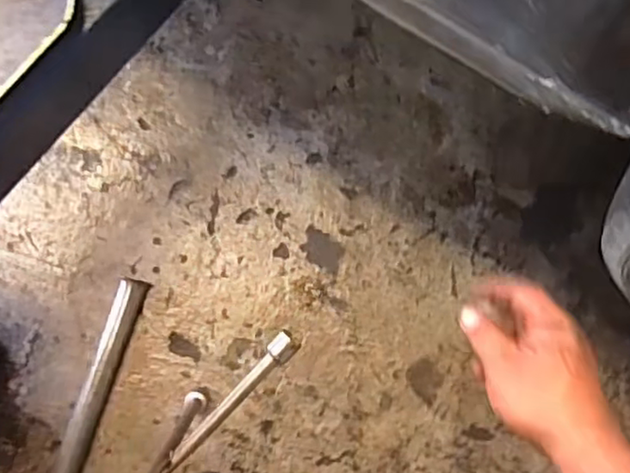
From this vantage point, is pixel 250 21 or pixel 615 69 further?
pixel 250 21

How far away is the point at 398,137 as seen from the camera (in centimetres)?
95.8

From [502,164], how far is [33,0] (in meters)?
0.70

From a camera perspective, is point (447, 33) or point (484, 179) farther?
point (484, 179)

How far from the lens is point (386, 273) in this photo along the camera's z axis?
0.94 metres

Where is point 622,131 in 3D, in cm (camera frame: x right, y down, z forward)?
(21.5, -7.3, 44.6)

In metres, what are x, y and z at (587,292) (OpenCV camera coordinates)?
(0.418, 0.088, 0.967)

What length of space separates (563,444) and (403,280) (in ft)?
1.83

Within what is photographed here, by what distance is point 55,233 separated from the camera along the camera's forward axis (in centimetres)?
88.5

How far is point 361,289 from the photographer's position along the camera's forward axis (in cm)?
93.0

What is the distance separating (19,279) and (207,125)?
0.33m

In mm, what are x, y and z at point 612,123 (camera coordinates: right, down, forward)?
(209, -78, 448)

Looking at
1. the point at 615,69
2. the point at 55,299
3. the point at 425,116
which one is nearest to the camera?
the point at 615,69

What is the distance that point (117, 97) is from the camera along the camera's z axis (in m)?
0.92

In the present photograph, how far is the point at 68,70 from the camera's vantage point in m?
0.54

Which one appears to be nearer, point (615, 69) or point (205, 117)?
point (615, 69)

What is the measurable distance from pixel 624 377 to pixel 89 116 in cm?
88.4

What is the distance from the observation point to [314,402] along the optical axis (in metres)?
0.90

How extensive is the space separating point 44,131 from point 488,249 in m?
0.64

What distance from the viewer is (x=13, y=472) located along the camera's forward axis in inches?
33.41

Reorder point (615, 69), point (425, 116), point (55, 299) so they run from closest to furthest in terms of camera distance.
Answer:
point (615, 69) → point (55, 299) → point (425, 116)

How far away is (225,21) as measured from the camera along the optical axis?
94.7 centimetres

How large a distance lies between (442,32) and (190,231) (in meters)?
0.55
